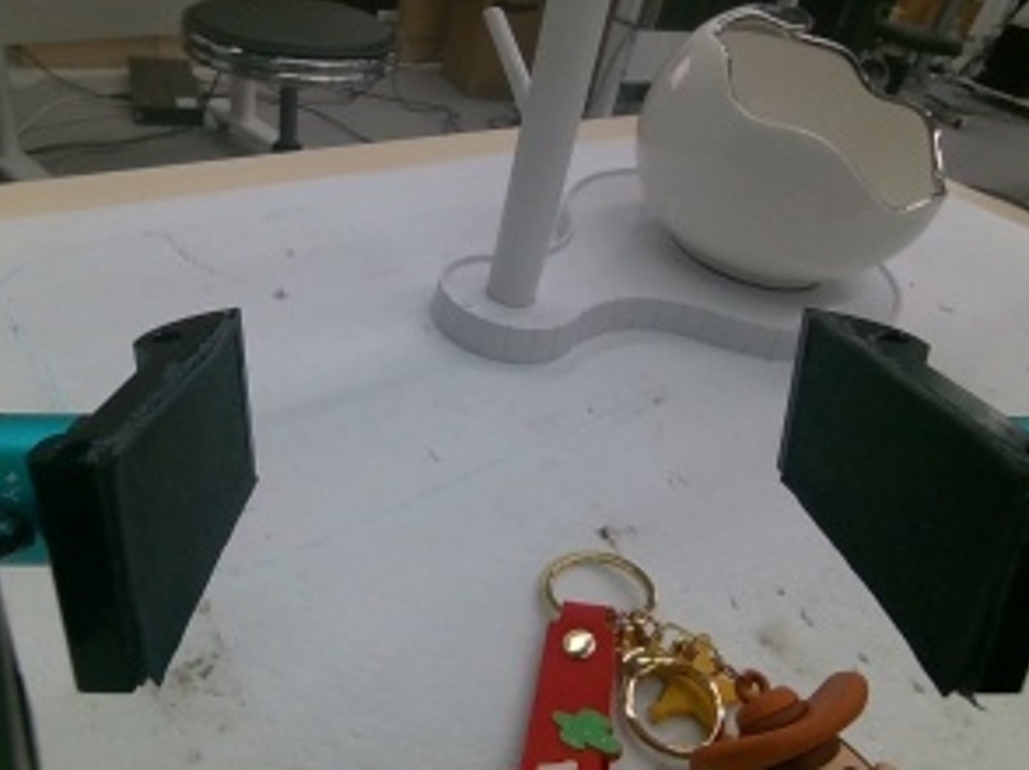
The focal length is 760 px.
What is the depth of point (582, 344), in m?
0.305
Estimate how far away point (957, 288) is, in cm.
41.7
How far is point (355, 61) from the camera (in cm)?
104.7
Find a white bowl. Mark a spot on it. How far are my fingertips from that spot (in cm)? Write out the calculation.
Where the fingertips would meet: at (516, 400), depth ≈ 11.4 cm
White bowl: at (789, 162), depth ≈ 28.9 cm
Ahead = object depth - fingertip depth = 28.9 - 11.4 = 17.5 cm
Right of the fingertips ≈ 11.9 cm
Down from the fingertips ≈ -7.9 cm
Straight-line distance = √(ahead² + right² + down²) = √(17.5² + 11.9² + (-7.9)²) = 22.6 cm
